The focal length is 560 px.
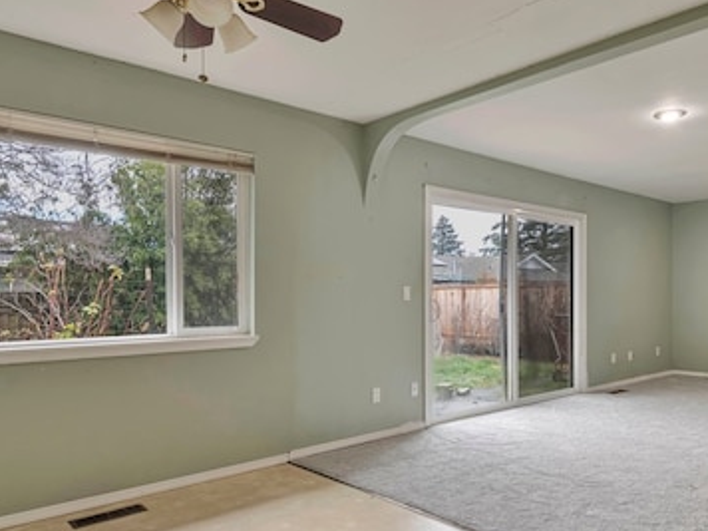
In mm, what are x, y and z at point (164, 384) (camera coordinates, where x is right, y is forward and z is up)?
(-1063, 3439, -703)

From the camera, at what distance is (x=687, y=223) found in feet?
23.4

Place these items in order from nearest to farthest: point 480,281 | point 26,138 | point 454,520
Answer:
point 454,520
point 26,138
point 480,281

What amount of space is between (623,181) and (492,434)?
355 centimetres

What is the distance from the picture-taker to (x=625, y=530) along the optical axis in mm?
2390

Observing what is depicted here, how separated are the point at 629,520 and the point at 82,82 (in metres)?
3.58

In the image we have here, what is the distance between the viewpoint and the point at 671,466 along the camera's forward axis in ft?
10.6

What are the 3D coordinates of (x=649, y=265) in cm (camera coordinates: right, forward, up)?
(390, 691, 0)

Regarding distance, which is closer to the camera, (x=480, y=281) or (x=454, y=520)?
(x=454, y=520)

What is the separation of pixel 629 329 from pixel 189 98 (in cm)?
557

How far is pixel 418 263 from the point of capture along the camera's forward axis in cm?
461

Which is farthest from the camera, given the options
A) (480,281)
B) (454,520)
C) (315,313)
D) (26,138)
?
(480,281)

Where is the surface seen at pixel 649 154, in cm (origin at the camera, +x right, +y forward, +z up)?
(271, 486, 102)

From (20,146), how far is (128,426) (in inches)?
61.1

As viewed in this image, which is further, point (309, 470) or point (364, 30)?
point (309, 470)

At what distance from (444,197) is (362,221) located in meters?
0.94

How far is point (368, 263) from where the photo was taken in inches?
171

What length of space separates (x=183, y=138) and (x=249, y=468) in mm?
2066

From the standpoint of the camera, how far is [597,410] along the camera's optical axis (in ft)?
16.3

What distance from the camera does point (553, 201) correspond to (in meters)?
5.80

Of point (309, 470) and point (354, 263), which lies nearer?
point (309, 470)

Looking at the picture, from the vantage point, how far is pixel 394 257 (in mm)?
4485

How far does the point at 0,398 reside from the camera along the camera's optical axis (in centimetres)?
301
